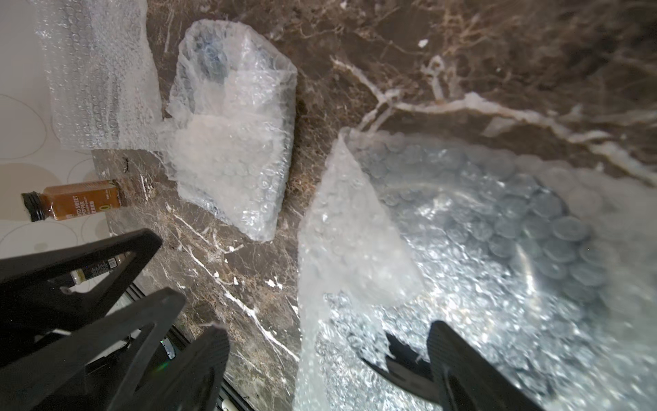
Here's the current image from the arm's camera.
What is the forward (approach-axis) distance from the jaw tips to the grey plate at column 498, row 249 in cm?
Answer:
Ignoring sideways offset, the grey plate at column 498, row 249 is ahead of the fingertips along the gripper's axis by 2.6cm.
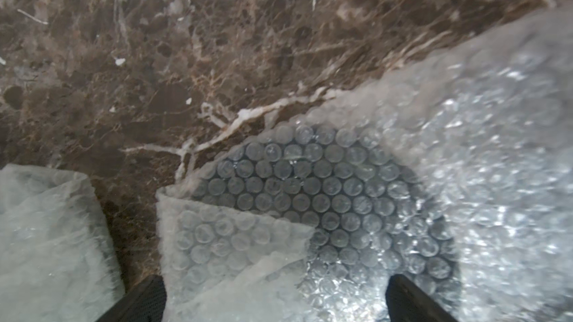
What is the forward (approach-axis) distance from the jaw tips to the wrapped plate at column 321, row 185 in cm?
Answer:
Ignoring sideways offset, the wrapped plate at column 321, row 185 is ahead of the fingertips along the gripper's axis by 4.0cm.
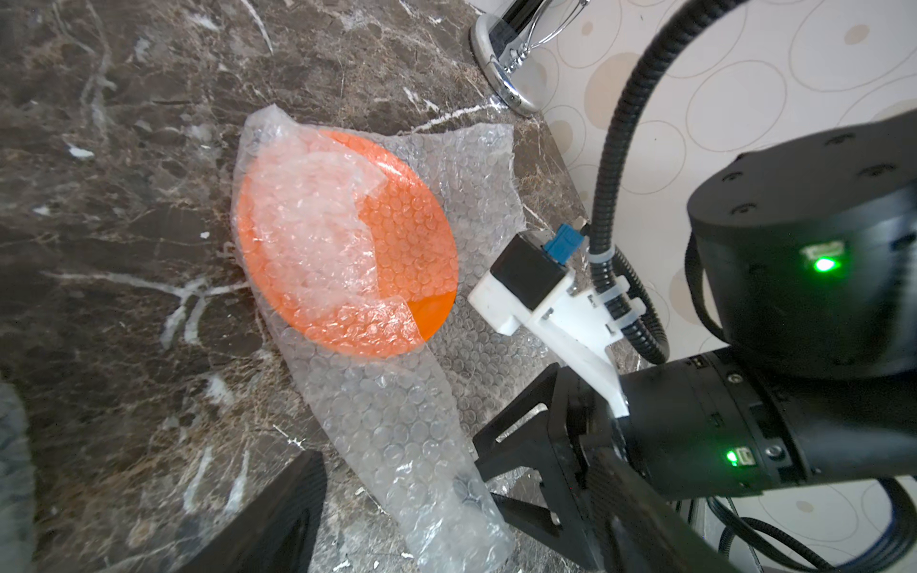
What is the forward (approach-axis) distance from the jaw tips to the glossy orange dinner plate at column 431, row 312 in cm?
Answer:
Ignoring sideways offset, the glossy orange dinner plate at column 431, row 312 is ahead of the fingertips along the gripper's axis by 13.9cm.
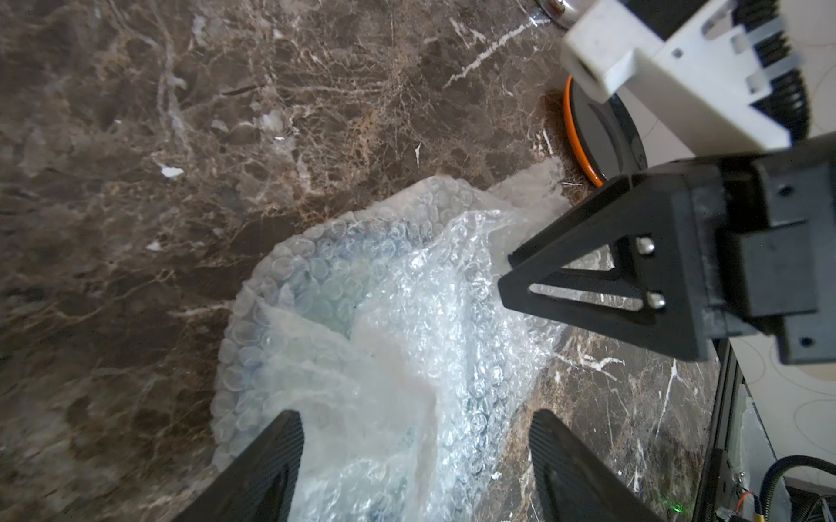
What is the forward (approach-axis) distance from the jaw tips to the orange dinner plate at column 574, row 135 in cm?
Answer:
Ignoring sideways offset, the orange dinner plate at column 574, row 135 is ahead of the fingertips along the gripper's axis by 25.8cm.
